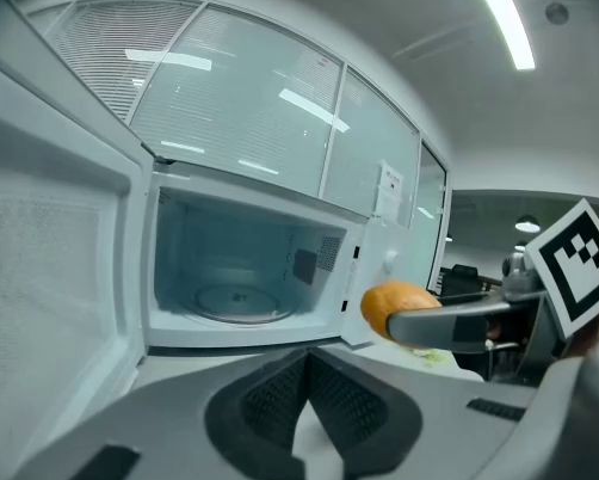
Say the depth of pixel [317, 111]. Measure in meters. around 1.022 m
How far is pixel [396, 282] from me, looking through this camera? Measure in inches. around 6.4 in
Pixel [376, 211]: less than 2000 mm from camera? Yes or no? yes
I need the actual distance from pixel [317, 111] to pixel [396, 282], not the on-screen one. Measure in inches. around 47.5 in
